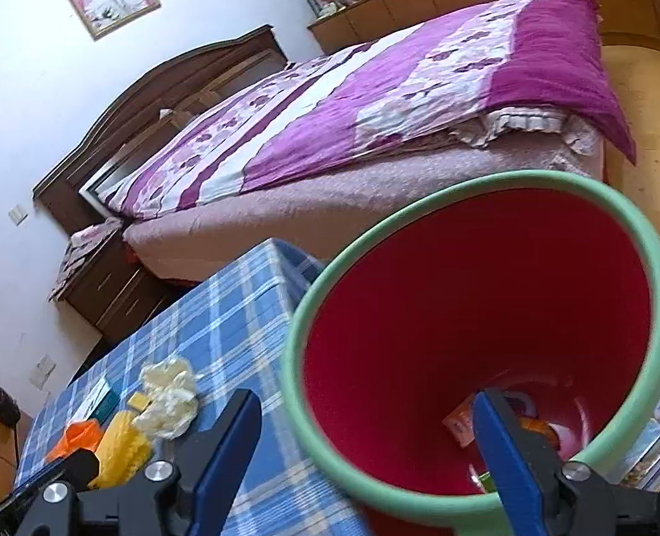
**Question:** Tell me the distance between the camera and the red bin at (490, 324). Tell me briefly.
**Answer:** Estimated at 14.1 in.

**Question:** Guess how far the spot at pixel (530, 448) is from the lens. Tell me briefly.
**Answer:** Maybe 3.0 in.

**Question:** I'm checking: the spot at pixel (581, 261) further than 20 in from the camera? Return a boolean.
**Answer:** False

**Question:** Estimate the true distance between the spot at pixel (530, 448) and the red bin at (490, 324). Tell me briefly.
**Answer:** roughly 12.0 in

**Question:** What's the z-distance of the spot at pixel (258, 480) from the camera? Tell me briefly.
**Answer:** It's about 8.9 in away.

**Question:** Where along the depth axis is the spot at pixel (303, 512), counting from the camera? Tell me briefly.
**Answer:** Estimated at 7.6 in.

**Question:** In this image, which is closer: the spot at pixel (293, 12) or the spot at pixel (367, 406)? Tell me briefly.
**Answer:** The spot at pixel (367, 406), I think.

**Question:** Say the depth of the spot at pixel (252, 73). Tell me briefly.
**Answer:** Somewhere near 100.3 in.

